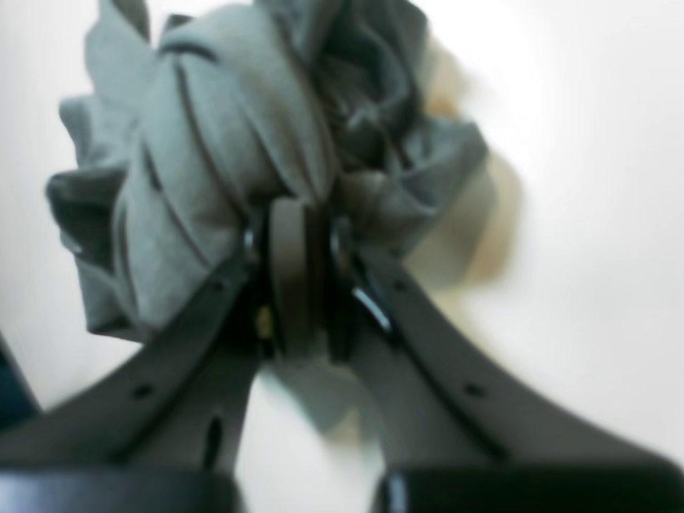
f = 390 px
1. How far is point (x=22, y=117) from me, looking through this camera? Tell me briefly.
From where the picture was taken, point (x=22, y=117) is about 15 inches away.
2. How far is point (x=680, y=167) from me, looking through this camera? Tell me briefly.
From where the picture was taken, point (x=680, y=167) is about 4 inches away.
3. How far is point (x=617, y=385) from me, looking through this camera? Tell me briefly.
From where the picture was taken, point (x=617, y=385) is about 4 inches away.
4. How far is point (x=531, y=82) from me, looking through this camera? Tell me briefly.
From where the picture was taken, point (x=531, y=82) is about 5 inches away.
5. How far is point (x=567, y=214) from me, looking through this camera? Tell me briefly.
From where the picture was taken, point (x=567, y=214) is about 5 inches away.
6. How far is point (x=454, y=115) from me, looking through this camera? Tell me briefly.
From where the picture was taken, point (x=454, y=115) is about 6 inches away.
